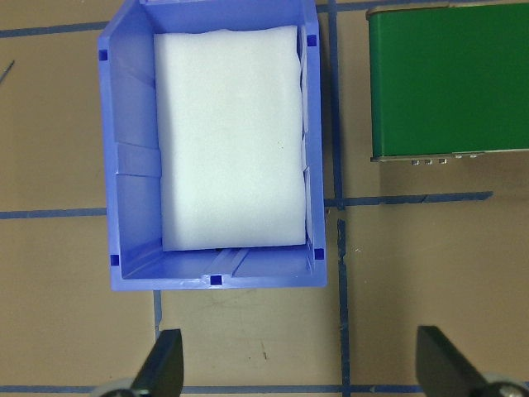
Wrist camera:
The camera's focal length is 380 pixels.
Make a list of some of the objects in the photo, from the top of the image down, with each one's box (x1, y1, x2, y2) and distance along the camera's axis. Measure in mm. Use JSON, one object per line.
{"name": "blue plastic bin", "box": [98, 0, 326, 290], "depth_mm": 391}
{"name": "green box", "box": [368, 3, 529, 160], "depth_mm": 394}
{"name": "white foam sheet", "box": [155, 26, 305, 251], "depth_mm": 452}

